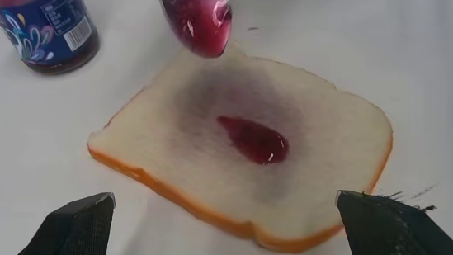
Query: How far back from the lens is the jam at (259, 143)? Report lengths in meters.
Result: Roughly 0.153 m from the viewpoint.
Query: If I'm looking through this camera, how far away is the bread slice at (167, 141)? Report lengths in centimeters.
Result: 16.1 cm, roughly.
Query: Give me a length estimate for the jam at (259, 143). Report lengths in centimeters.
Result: I'd guess 3.3 cm.
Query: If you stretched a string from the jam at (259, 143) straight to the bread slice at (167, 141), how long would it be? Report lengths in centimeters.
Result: Approximately 4.5 cm.
